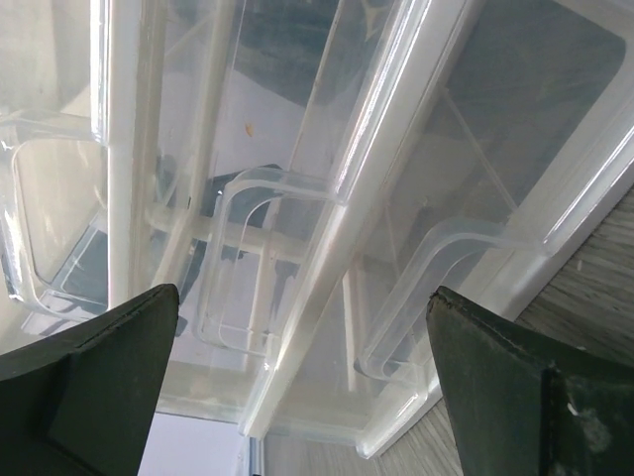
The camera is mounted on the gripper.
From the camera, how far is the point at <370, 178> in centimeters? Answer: Roughly 11.3 cm from the viewpoint.
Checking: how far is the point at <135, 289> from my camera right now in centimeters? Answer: That's 15.3 cm.
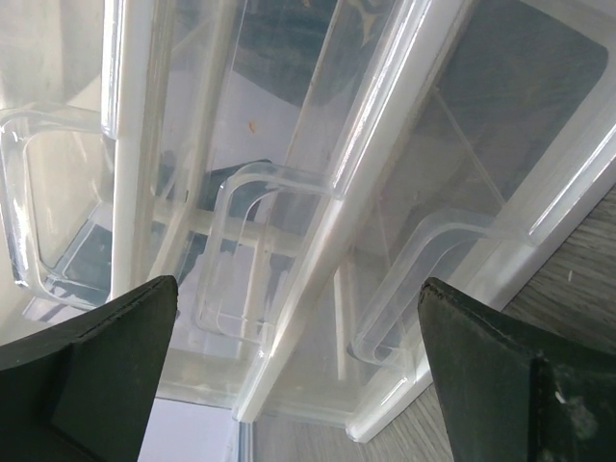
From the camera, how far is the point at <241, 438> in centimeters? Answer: Roughly 64.5 cm from the viewpoint.
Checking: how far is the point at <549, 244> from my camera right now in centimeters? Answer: That's 13.7 cm.
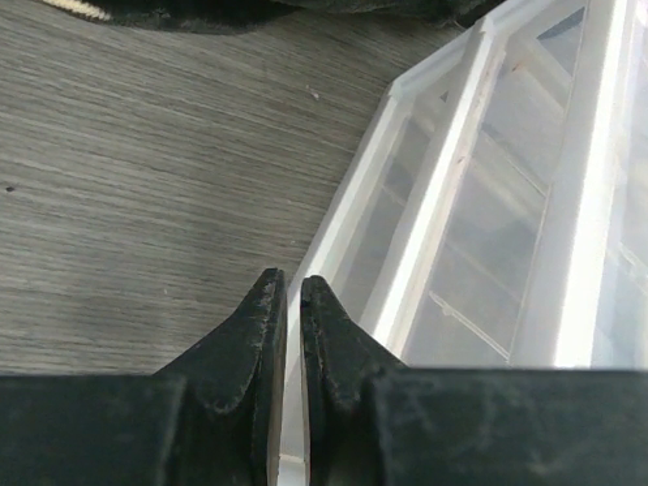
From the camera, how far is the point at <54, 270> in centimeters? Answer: Roughly 19.6 cm from the viewpoint.
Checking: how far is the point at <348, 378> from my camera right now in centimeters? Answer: That's 8.0 cm.
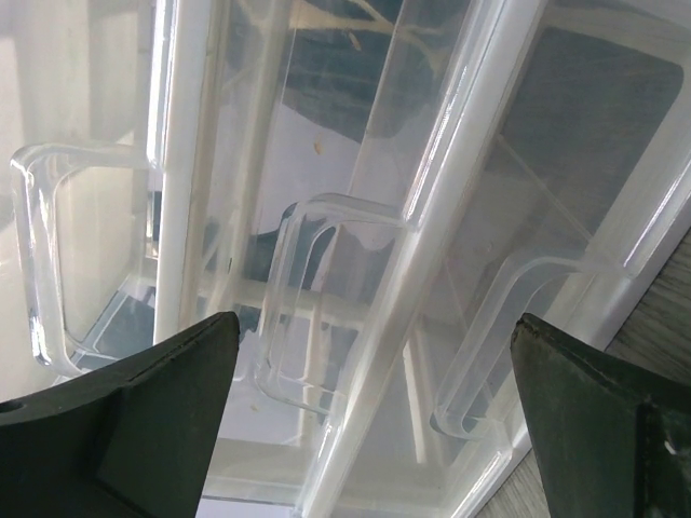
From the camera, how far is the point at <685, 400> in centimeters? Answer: Roughly 7.1 cm from the viewpoint.
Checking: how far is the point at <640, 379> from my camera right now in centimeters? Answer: That's 8.4 cm.
